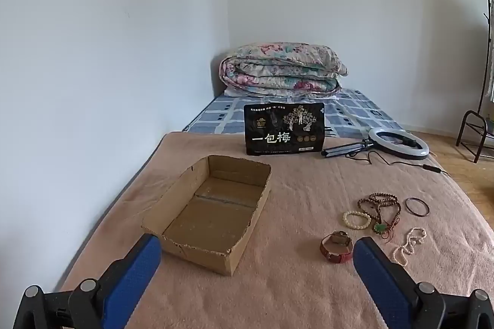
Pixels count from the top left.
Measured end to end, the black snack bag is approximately 9 inches.
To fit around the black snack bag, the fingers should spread 6 inches.
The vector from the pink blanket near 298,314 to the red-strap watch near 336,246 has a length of 6 inches.
